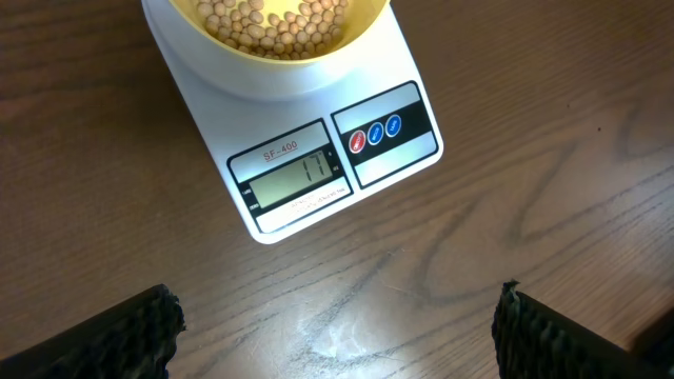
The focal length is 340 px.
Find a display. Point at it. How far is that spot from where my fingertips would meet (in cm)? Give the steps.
Where the fingertips would meet: at (336, 311), depth ≈ 9.5 cm
Display: at (308, 172), depth ≈ 22.4 cm
Ahead = object depth - fingertip depth = 22.4 - 9.5 = 12.9 cm
Right of the fingertips ≈ -2.0 cm
Down from the fingertips ≈ -4.5 cm
Distance = √(ahead² + right² + down²) = √(12.9² + (-2.0)² + (-4.5)²) = 13.8 cm
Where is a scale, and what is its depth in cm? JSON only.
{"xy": [312, 151], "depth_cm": 22.4}
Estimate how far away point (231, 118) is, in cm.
20.8
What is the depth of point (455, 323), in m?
0.269
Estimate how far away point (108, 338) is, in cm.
7.1
